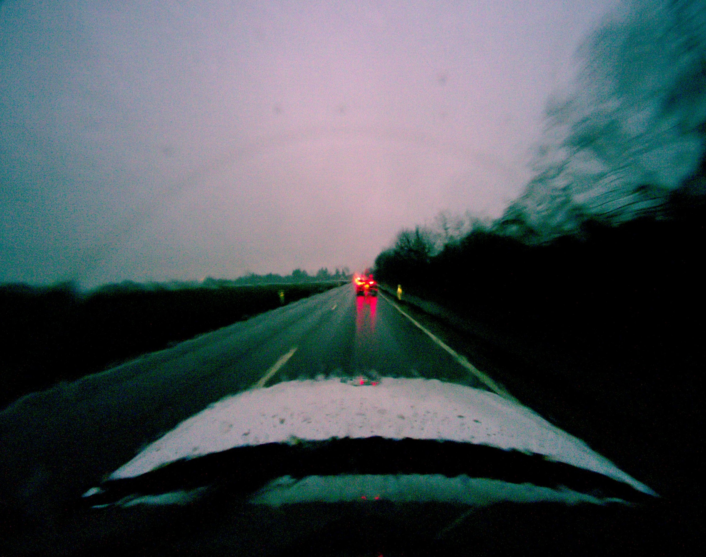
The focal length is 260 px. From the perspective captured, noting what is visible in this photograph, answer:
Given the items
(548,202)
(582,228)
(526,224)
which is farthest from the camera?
(526,224)

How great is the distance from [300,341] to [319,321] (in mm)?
3243

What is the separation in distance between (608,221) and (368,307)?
17481 millimetres

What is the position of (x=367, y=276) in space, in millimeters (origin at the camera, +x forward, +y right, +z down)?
(24506, 880, -79)

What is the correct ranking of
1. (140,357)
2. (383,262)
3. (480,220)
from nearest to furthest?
(140,357) < (480,220) < (383,262)

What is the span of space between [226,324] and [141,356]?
15.1 feet

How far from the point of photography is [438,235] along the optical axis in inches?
1327

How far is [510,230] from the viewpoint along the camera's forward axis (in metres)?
15.7

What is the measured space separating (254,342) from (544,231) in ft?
40.3

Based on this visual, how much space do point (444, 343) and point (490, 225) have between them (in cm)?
1226

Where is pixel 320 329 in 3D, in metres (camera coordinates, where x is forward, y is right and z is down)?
(8.02, -1.15, 1.57)

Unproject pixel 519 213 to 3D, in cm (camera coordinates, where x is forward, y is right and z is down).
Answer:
(1387, 850, -330)

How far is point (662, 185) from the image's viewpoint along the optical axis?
24.8 feet

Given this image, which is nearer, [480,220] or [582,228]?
[582,228]

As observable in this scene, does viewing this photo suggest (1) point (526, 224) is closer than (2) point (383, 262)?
Yes

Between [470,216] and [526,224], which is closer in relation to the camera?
[526,224]

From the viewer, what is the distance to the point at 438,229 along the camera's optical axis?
113 feet

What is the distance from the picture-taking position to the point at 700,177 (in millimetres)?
6801

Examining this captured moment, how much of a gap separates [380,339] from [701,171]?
836 centimetres

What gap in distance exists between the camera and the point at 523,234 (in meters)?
13.1

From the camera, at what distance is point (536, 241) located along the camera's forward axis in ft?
46.5

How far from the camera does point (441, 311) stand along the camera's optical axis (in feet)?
42.3

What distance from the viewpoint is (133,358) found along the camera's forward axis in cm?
607
